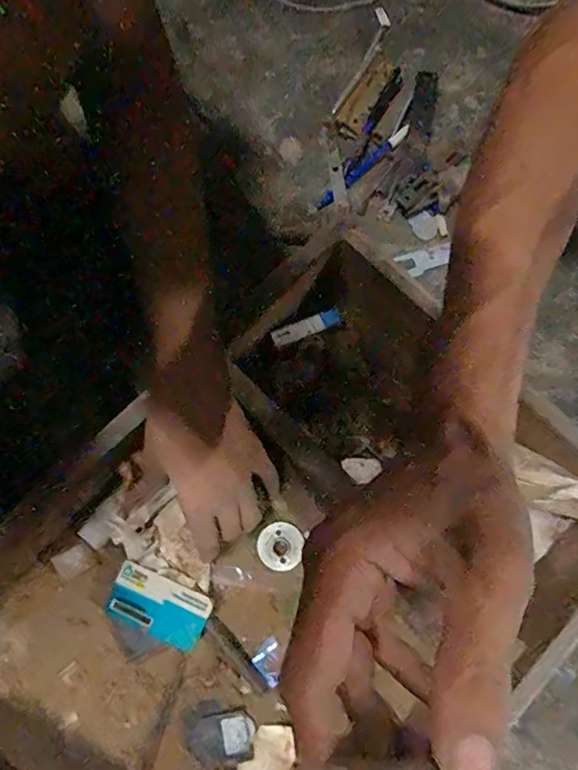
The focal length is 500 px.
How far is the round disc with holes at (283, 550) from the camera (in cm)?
45.8
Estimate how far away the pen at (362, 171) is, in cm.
55.8
